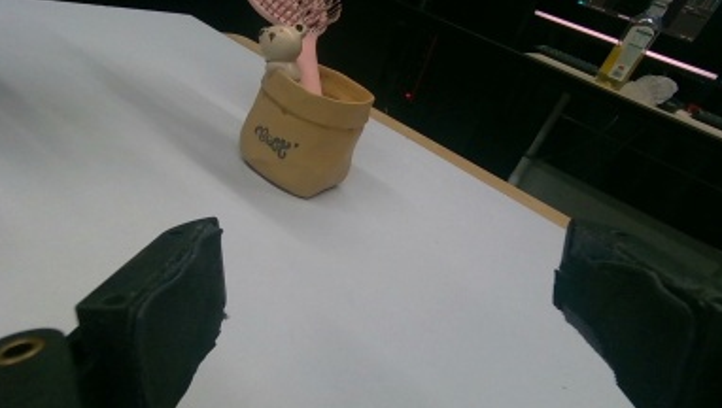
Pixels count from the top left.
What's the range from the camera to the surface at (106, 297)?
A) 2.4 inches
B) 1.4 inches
A) 2.4 inches
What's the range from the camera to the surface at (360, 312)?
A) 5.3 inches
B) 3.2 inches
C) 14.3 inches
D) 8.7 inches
D) 8.7 inches
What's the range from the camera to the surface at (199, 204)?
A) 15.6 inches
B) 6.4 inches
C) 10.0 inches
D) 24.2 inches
C) 10.0 inches
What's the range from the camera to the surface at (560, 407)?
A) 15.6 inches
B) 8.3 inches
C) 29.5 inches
B) 8.3 inches
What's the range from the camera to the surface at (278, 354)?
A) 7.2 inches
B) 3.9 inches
A) 7.2 inches
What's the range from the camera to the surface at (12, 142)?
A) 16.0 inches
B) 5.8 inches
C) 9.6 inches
C) 9.6 inches
